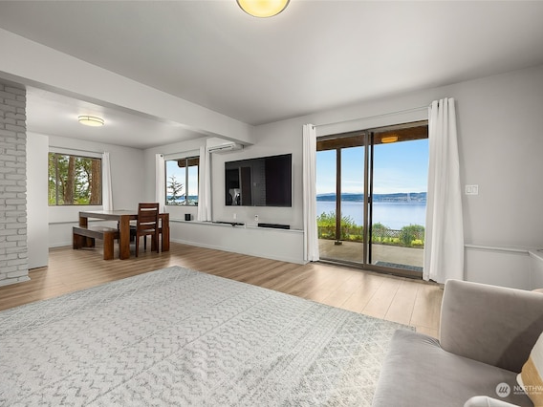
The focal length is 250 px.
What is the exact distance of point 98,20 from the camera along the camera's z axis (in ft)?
6.70

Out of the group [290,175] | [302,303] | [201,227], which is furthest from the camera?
[201,227]

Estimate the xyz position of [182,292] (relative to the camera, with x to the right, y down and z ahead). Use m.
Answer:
(-1.07, 1.06, 2.87)

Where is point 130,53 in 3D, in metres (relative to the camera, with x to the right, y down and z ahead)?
(-1.48, -1.56, 2.50)

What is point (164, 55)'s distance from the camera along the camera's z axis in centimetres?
256

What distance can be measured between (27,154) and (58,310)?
291 centimetres

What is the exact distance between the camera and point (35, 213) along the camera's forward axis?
3.76 m

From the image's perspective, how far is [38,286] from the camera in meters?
3.00

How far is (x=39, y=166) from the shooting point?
3.82 metres

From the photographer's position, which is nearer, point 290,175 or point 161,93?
point 161,93

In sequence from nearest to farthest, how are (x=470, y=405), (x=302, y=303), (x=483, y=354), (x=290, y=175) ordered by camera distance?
(x=470, y=405)
(x=483, y=354)
(x=302, y=303)
(x=290, y=175)

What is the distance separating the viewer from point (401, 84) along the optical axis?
10.9 feet

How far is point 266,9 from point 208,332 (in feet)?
8.35

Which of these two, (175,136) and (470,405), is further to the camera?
(175,136)

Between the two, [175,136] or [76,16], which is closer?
[76,16]

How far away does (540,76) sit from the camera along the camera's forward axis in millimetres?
2891

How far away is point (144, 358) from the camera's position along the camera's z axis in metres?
1.65

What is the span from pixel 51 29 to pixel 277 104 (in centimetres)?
279

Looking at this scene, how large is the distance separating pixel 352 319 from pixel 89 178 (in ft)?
23.9

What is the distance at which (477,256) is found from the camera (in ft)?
10.3

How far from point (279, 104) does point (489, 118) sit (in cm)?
274

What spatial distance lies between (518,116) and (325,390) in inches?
144

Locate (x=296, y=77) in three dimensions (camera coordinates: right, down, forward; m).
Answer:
(0.31, -1.58, 3.11)
